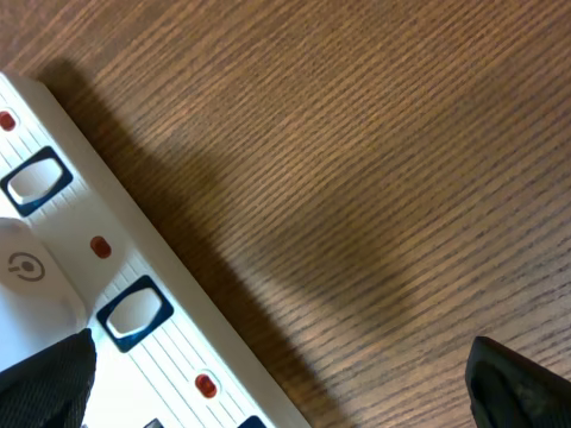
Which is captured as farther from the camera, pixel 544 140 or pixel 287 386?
pixel 287 386

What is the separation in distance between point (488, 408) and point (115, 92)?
0.146 m

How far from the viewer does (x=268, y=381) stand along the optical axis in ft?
0.420

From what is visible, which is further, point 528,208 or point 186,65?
point 186,65

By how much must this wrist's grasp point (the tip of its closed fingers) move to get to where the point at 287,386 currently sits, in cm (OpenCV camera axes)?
(0.2, 2.4, 3.6)

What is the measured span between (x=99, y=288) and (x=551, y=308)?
13.4 cm

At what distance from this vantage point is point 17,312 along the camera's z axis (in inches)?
3.76

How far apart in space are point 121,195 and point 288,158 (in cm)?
6.0

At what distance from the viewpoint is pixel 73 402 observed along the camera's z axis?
0.085 meters

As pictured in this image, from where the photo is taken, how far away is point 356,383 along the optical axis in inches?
4.94

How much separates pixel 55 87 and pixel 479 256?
0.518ft

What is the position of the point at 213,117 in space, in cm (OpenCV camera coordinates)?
(-2.4, -3.2, 12.8)

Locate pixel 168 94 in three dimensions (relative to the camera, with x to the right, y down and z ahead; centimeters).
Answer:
(-4.0, -4.1, 13.2)

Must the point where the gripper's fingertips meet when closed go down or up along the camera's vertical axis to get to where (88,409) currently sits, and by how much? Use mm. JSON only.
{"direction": "down", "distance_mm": 28}

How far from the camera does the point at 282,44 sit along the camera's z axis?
4.75 inches

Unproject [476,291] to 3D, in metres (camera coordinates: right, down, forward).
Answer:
(0.056, 0.023, 0.114)

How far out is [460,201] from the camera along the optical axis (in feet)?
0.369

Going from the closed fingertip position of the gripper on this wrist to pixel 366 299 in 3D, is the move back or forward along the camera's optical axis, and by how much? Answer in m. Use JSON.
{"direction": "forward", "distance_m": 0.027}

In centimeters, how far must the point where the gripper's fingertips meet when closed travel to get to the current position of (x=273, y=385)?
4.1

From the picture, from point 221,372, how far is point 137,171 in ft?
0.244

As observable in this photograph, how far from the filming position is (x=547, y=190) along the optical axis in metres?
0.107

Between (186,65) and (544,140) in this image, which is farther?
(186,65)

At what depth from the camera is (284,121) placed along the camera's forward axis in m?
0.123

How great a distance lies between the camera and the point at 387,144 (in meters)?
0.116

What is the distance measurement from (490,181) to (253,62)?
0.080 meters
